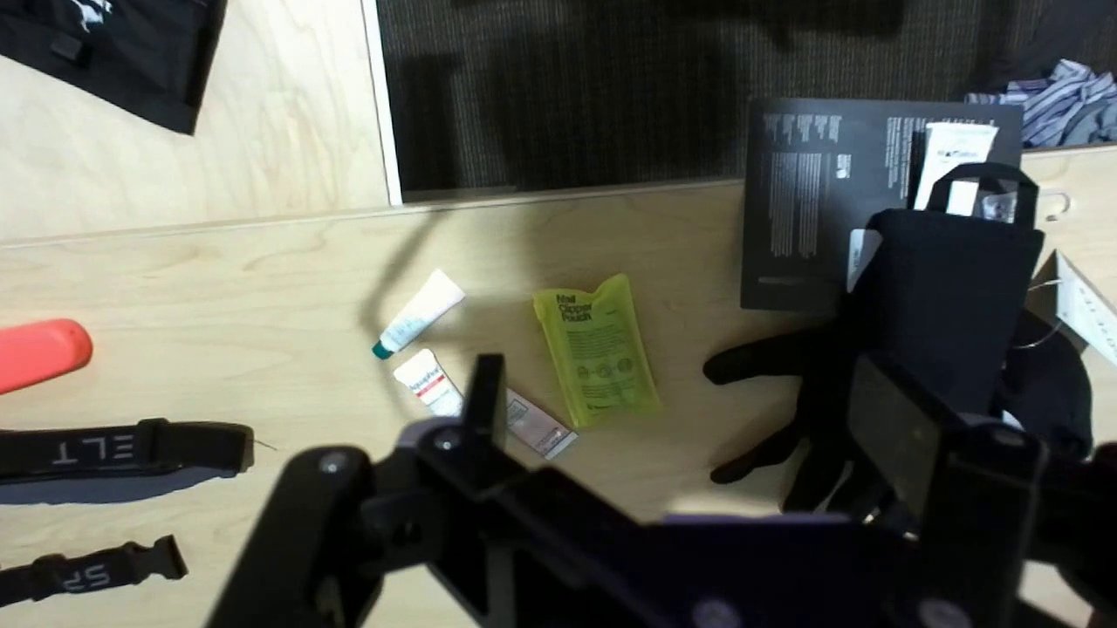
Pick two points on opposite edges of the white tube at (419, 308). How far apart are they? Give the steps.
Physical span ≈ 7.1 cm
Edges: (372, 349), (452, 281)
Span in pixels = sqrt((452 - 372)^2 + (349 - 281)^2) = 105 px
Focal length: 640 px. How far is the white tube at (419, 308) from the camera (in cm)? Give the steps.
Distance from the camera = focal length * physical span / span in pixels = 640 * 7.1 / 105 = 43.3 cm
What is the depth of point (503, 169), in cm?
118.6
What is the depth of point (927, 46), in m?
1.082
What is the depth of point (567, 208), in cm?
39.6
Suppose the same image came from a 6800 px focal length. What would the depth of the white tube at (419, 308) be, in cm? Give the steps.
Distance from the camera = focal length * physical span / span in pixels = 6800 * 7.1 / 105 = 459.8 cm
